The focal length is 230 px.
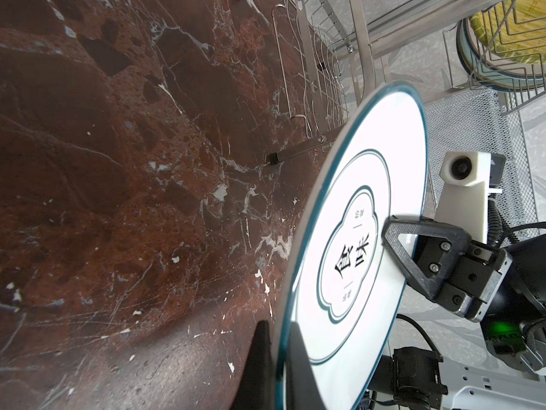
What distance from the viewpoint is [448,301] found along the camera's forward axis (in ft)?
0.637

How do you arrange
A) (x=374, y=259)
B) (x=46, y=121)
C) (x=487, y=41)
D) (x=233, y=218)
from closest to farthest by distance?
(x=46, y=121) < (x=374, y=259) < (x=233, y=218) < (x=487, y=41)

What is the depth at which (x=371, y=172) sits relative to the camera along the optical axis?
144mm

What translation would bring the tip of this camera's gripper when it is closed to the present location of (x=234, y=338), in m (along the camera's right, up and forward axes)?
(-0.042, -0.073, 0.136)

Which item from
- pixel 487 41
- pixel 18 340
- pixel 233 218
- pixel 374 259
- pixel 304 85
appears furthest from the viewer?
pixel 304 85

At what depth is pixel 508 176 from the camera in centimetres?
53.1

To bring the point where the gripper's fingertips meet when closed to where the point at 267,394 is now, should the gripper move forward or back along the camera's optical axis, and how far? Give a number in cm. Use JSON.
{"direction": "back", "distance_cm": 3.3}

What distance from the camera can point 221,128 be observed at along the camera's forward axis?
25.8 cm

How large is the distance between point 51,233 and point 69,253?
1.3cm

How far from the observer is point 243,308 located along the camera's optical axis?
24.5 centimetres

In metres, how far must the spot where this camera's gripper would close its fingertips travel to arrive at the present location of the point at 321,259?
0.041

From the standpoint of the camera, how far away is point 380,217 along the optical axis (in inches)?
6.91

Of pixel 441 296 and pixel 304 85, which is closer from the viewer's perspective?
pixel 441 296

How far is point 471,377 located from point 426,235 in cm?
36.5

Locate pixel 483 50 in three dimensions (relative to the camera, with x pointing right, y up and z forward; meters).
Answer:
(0.290, 0.200, 0.301)

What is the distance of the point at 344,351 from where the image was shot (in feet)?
0.530

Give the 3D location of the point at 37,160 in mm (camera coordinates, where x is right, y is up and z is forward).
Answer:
(-131, 23, 134)

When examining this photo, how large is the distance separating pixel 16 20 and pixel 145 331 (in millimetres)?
191

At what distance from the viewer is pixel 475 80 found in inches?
15.05

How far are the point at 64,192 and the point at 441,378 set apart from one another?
1.841 ft

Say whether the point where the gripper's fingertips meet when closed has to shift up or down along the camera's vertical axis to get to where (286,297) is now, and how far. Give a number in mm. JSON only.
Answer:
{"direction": "up", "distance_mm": 22}

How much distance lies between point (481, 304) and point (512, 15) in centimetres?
35.1

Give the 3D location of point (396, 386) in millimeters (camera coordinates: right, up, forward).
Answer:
(224, -308, 408)

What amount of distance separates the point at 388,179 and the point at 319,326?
0.106 m

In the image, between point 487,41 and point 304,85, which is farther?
point 304,85

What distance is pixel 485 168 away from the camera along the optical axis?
7.96 inches

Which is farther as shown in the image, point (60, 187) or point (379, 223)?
point (379, 223)
